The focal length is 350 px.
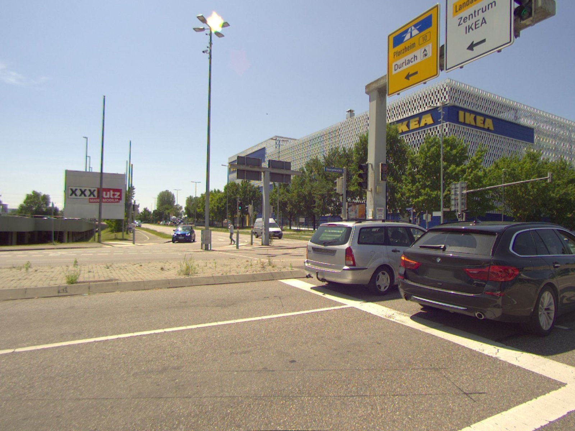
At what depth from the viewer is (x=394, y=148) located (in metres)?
60.8

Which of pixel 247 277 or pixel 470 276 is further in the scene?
pixel 247 277

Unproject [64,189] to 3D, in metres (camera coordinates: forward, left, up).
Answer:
(32.29, 20.20, 2.31)

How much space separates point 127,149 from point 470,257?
4650cm

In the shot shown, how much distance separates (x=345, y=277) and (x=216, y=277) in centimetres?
318

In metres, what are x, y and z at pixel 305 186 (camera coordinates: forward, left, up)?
(79.90, -4.06, 6.31)

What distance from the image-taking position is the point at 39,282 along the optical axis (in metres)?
6.70

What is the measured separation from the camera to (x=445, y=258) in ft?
14.7

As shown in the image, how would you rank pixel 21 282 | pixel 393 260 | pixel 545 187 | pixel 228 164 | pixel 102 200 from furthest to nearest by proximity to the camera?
pixel 545 187 > pixel 102 200 > pixel 228 164 > pixel 21 282 > pixel 393 260

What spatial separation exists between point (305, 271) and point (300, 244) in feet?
1.96

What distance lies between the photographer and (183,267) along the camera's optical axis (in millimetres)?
8376

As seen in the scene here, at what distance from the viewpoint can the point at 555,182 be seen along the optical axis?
50.5m

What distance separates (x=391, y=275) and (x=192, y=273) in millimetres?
4765

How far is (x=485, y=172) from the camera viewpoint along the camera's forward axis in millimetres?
48952

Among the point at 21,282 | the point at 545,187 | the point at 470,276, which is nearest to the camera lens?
the point at 470,276

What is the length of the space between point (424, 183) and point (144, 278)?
50643mm

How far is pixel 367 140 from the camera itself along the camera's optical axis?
11579mm

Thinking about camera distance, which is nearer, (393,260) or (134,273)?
(393,260)

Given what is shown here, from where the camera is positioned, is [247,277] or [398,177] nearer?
[247,277]

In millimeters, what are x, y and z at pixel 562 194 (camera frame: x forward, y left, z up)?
(50656, -39585, 2958)

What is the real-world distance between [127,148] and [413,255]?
45.8 m

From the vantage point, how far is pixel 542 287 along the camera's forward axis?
15.6 feet

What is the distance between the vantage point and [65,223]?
3934 centimetres
